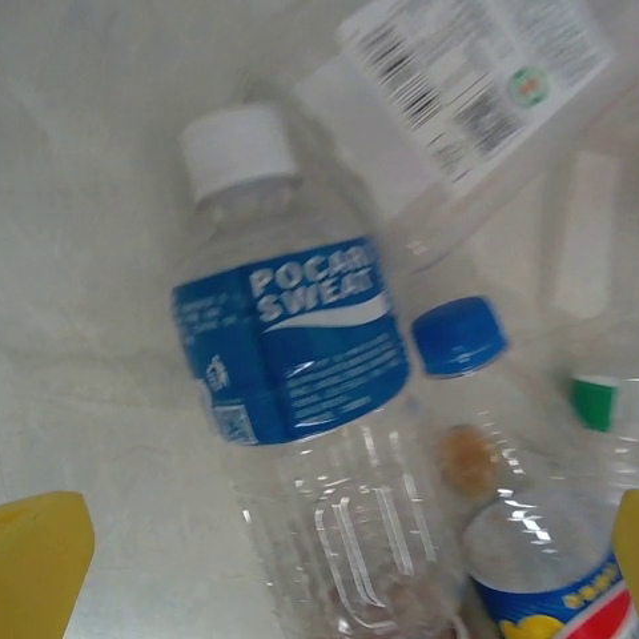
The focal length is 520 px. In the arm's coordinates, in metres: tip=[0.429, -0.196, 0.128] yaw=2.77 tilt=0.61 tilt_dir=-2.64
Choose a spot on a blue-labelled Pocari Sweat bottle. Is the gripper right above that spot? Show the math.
Blue-labelled Pocari Sweat bottle: at (296, 360)
Where the gripper would land: (275, 456)
Gap right in the picture ≈ 0.003 m
Gap up in the picture ≈ 0.025 m
Picture right, in the arm's axes = (cos(yaw), sin(yaw)) = (cos(2.77), sin(2.77)) = (-0.932, 0.363)
Picture up, in the arm's axes = (-sin(yaw), cos(yaw)) = (-0.363, -0.932)
Move = gap right × picture right + gap up × picture up = 0.003 × (-0.932, 0.363) + 0.025 × (-0.363, -0.932) = (-0.012, -0.022) m
Target = tip + move = (0.429, -0.196) + (-0.012, -0.022) = (0.417, -0.218) m
Length of the move = √((-0.012)² + (-0.022)²) = 0.025 m
Lined up (within 0.02 m)? 0.025 ≥ 0.02, so no
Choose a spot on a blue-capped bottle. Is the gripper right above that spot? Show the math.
Blue-capped bottle: at (459, 336)
Where the gripper would land: (275, 456)
Gap right in the picture ≈ 0.065 m
Gap up in the picture ≈ 0.030 m
Picture right, in the arm's axes = (cos(yaw), sin(yaw)) = (cos(2.77), sin(2.77)) = (-0.932, 0.363)
Picture up, in the arm's axes = (-sin(yaw), cos(yaw)) = (-0.363, -0.932)
Move = gap right × picture right + gap up × picture up = 0.065 × (-0.932, 0.363) + 0.030 × (-0.363, -0.932) = (-0.071, -0.004) m
Target = tip + move = (0.429, -0.196) + (-0.071, -0.004) = (0.358, -0.200) m
Length of the move = √((-0.071)² + (-0.004)²) = 0.071 m
Lined up (within 0.02 m)? 0.071 ≥ 0.02, so no
